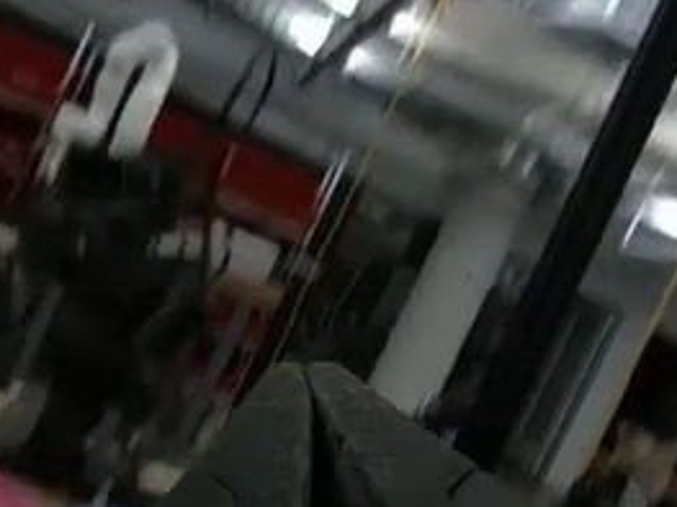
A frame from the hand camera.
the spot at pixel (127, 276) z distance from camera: 62 cm
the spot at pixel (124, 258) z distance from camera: 62 cm
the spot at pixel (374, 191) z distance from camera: 442 cm
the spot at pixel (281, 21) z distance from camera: 432 cm
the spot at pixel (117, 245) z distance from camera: 61 cm
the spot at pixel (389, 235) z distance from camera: 445 cm
